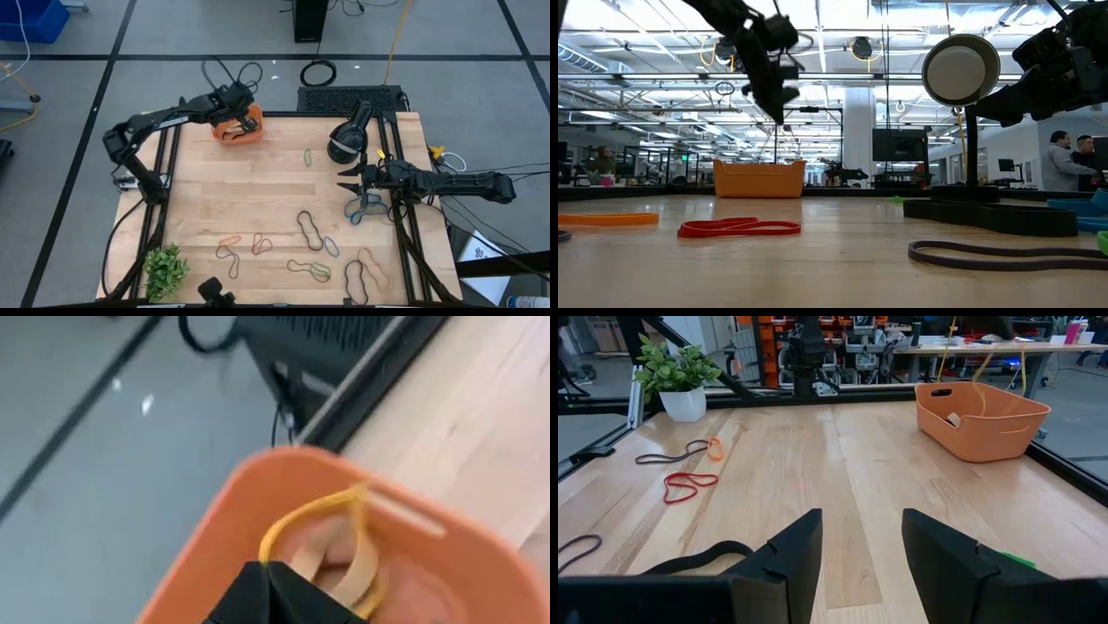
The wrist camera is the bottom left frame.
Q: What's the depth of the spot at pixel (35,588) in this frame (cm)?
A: The camera is 127.7 centimeters from the spot at pixel (35,588).
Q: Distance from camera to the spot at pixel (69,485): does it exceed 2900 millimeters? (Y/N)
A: N
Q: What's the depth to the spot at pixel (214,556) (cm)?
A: I'd say 22.6 centimeters.
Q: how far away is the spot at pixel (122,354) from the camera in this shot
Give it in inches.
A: 59.5 inches or so.
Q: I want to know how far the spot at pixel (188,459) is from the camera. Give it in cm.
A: Looks like 128.2 centimeters.
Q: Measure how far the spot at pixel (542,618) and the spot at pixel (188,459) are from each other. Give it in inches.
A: ~46.1 inches
